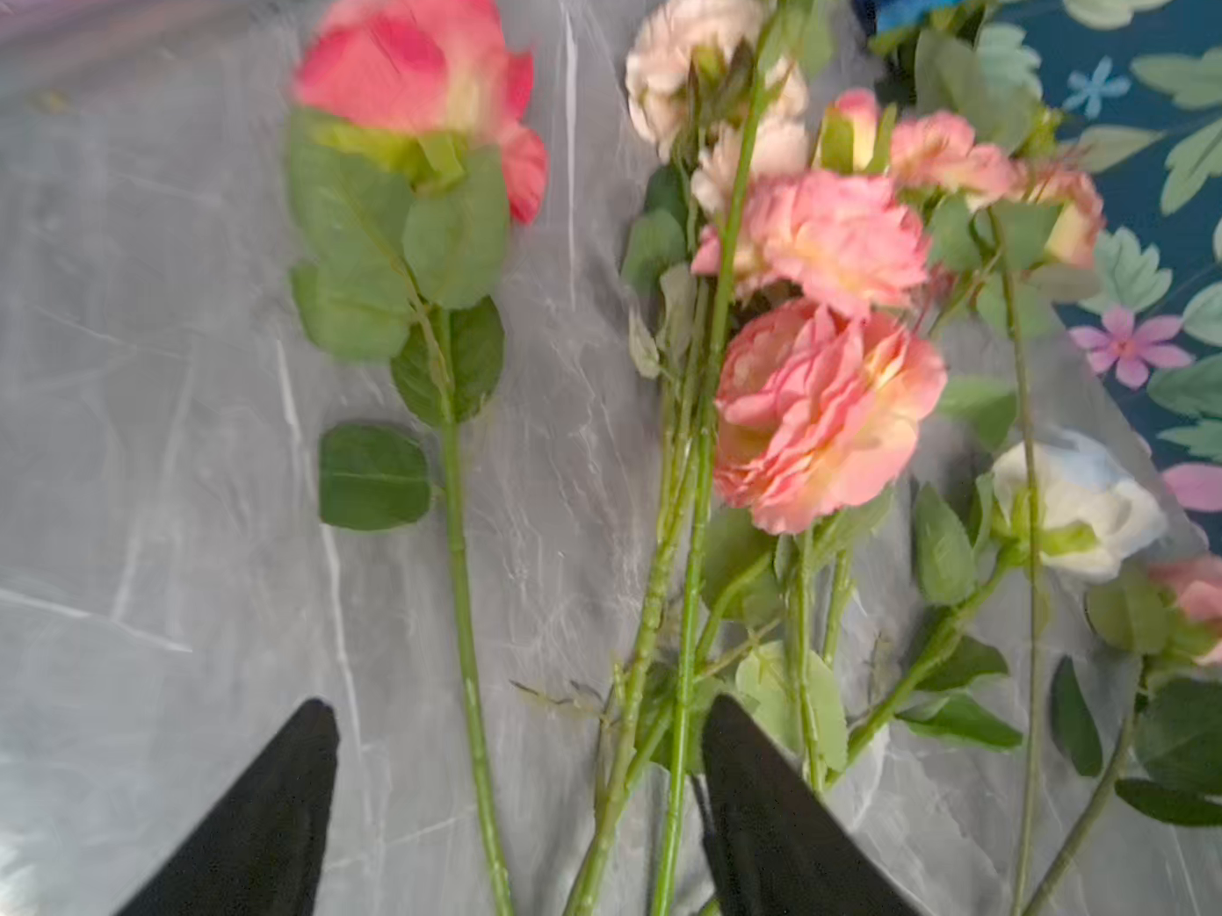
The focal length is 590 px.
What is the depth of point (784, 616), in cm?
22.1
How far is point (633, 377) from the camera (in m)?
0.25
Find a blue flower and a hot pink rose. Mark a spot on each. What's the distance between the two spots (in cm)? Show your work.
Blue flower: at (1088, 90), depth ≈ 35.6 cm
Hot pink rose: at (830, 391), depth ≈ 17.7 cm
Offset across the image ≈ 30.2 cm
Depth offset = 35.6 - 17.7 = 17.9 cm
Straight-line distance = √(offset across the image² + depth offset²) = √(30.2² + 17.9²) = 35.1 cm
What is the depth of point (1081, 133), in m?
0.37
